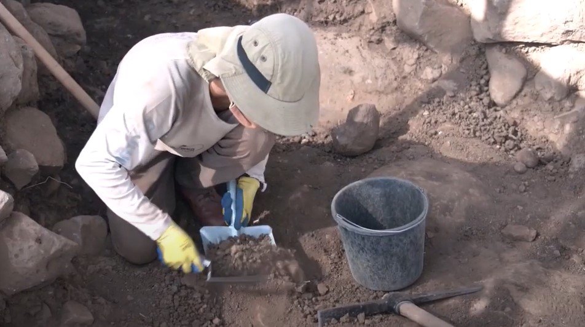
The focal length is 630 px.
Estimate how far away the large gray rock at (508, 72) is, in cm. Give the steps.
Opposite edges: (496, 45), (501, 107)
Real size ≈ 34.9 cm
Size in the image = sqrt((501 - 496)^2 + (107 - 45)^2) = 62 px
Distance from the camera = focal length * real size / size in the image = 630 * 34.9 / 62 = 354.6 cm
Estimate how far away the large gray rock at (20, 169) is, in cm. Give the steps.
Opposite edges: (9, 154), (31, 180)
Real size ≈ 13.8 cm
Size in the image = sqrt((31 - 9)^2 + (180 - 154)^2) = 34 px
Distance from the camera = focal length * real size / size in the image = 630 * 13.8 / 34 = 255.7 cm
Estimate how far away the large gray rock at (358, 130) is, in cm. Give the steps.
Opposite edges: (357, 105), (357, 155)
Real size ≈ 27.0 cm
Size in the image = 155 - 105 = 50 px
Distance from the camera = focal length * real size / size in the image = 630 * 27.0 / 50 = 340.2 cm
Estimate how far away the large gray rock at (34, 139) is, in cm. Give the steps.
Opposite edges: (4, 119), (66, 158)
Real size ≈ 32.0 cm
Size in the image = sqrt((66 - 4)^2 + (158 - 119)^2) = 73 px
Distance from the camera = focal length * real size / size in the image = 630 * 32.0 / 73 = 276.2 cm
